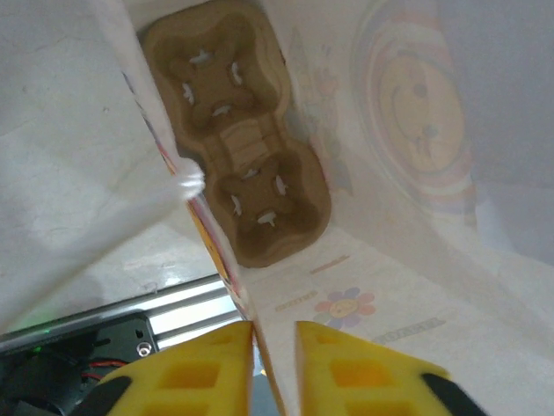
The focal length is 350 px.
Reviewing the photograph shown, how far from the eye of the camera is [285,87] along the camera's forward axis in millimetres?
285

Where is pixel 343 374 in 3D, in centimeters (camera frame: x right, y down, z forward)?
(1.4, 3.4, 7.0)

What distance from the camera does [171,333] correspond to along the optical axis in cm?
35.5

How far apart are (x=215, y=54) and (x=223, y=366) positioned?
0.28 meters

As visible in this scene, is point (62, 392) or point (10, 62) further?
point (62, 392)

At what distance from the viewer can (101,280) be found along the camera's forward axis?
0.32 meters

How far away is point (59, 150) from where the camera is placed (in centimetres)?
28.7

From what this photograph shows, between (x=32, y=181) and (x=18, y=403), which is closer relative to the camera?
(x=18, y=403)

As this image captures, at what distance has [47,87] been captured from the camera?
0.27 metres

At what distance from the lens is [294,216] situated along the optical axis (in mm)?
314

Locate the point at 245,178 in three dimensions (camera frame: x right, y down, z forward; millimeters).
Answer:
(-28, -26, 305)

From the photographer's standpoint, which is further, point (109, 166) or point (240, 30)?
point (109, 166)

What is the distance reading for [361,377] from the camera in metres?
0.07

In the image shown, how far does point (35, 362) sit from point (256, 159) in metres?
0.27

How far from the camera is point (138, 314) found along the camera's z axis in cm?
34.1

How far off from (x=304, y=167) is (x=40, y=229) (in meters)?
0.24

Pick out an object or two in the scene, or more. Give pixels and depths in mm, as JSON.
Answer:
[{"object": "brown cardboard cup carrier", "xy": [236, 137], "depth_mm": 284}]

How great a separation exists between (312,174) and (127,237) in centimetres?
18.0
